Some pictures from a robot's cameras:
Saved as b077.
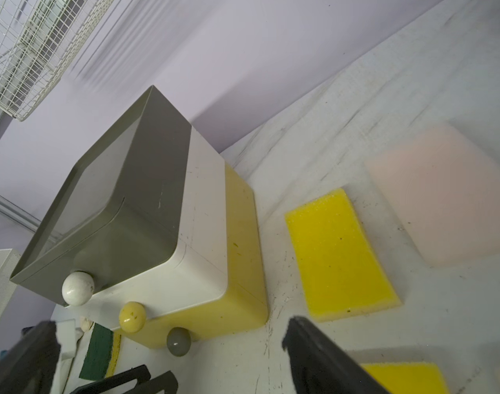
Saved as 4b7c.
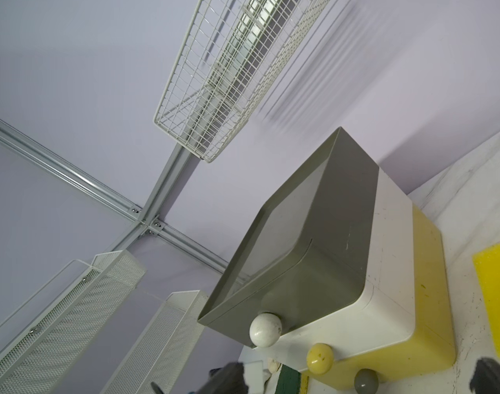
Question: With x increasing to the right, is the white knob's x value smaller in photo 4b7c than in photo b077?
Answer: no

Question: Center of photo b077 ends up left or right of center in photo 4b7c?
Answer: right

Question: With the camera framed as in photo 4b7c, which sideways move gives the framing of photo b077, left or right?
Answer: right

